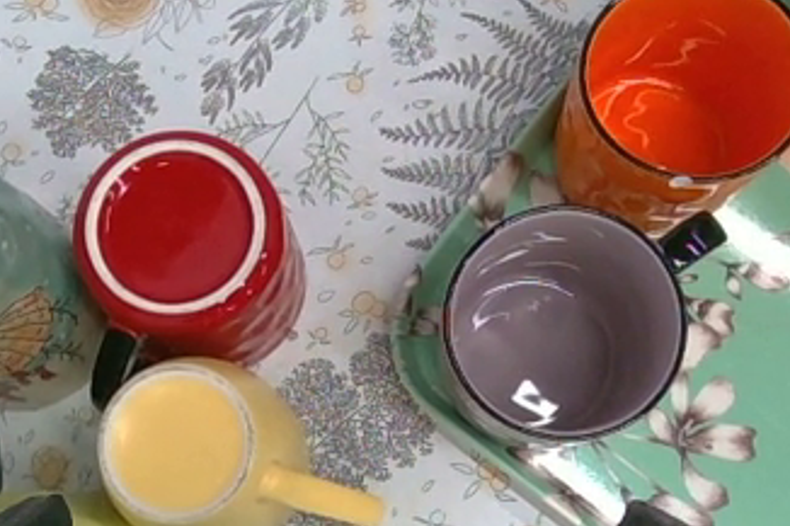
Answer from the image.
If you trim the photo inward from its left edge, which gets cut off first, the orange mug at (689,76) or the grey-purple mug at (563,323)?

The grey-purple mug.

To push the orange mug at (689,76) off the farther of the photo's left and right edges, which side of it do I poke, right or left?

Right.

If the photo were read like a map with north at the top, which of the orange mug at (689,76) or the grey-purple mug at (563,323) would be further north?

The orange mug.

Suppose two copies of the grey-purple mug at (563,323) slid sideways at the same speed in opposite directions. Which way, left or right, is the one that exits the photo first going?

Right.

